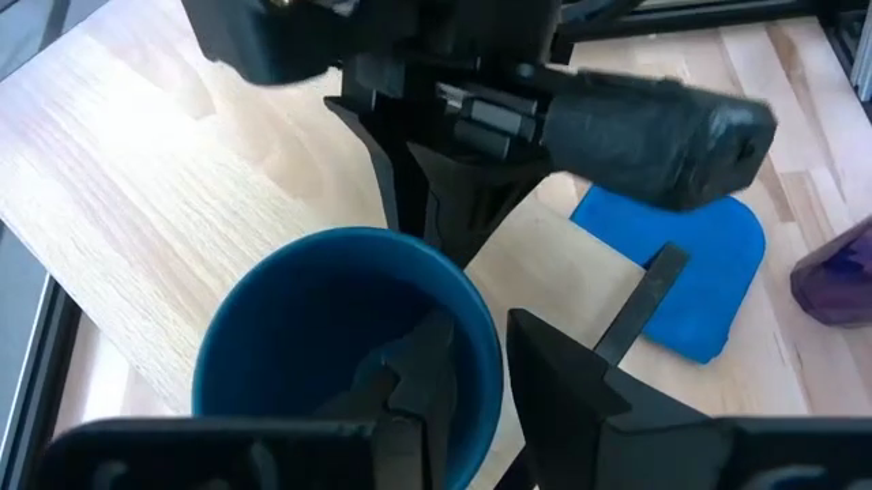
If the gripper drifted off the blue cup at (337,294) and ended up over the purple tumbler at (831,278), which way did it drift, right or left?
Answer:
Right
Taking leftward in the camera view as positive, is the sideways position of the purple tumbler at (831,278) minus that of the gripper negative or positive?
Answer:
Negative
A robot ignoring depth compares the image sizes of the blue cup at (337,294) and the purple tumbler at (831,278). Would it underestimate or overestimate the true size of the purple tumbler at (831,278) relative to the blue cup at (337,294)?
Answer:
Underestimate
